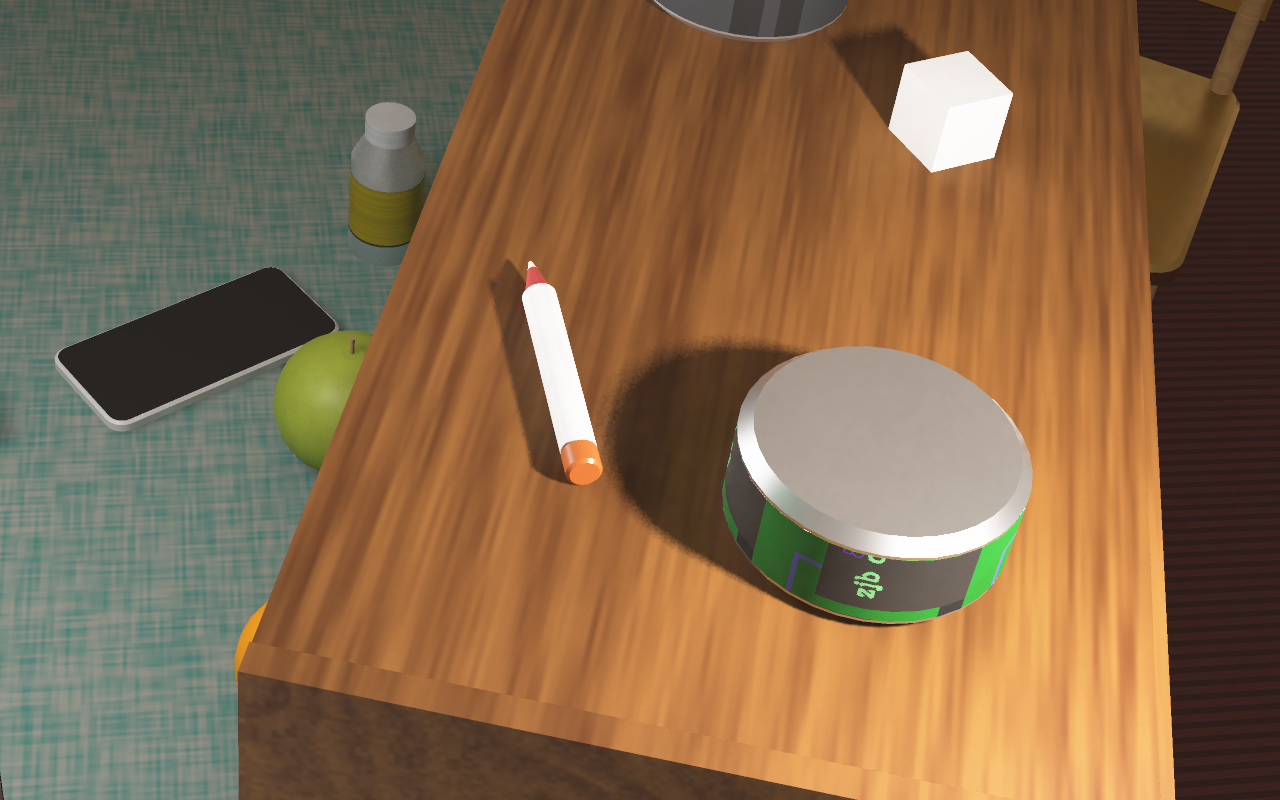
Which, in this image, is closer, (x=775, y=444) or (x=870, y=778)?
(x=870, y=778)

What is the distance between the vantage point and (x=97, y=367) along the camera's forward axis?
1162 millimetres

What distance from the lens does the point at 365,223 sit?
4.108ft

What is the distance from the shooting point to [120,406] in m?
1.141

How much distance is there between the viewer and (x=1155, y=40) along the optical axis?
3.429 m

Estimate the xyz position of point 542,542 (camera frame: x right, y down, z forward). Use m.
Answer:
(-0.028, 0.040, 0.579)

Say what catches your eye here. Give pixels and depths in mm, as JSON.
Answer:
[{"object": "phone", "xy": [192, 348], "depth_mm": 1183}, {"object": "can", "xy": [875, 484], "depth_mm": 563}]

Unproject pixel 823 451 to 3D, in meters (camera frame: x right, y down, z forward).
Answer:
(0.051, 0.014, 0.570)

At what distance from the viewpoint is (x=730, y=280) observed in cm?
67.6

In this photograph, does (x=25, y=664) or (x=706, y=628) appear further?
(x=25, y=664)

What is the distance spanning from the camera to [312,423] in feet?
3.568

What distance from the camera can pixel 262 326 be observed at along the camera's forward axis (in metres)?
1.205

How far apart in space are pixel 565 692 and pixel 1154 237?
1.806 meters

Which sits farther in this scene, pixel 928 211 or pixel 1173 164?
pixel 1173 164

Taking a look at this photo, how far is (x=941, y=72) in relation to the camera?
0.732 meters

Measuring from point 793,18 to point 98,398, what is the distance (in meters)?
0.535

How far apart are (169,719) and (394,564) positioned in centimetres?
47.7

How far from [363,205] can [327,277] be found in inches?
2.00
